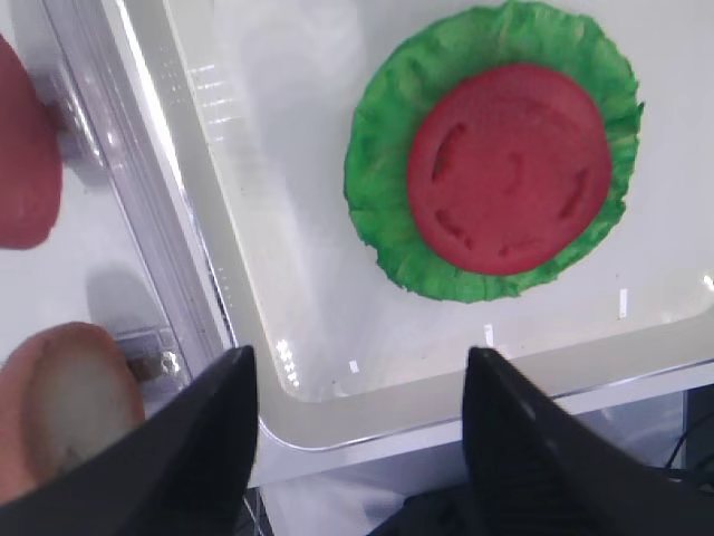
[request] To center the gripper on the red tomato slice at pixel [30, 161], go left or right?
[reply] From what I can see, left.
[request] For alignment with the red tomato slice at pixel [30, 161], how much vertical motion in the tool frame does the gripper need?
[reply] Estimate: 0.026 m up.
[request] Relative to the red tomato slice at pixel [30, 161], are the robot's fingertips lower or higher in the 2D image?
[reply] In the 2D image, the robot's fingertips appear lower than the red tomato slice at pixel [30, 161].
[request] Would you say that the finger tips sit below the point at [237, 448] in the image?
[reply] No.
